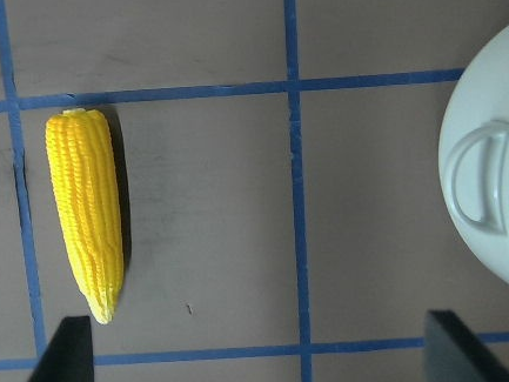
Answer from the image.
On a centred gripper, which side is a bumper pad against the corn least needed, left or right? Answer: right
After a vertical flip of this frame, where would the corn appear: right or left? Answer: left
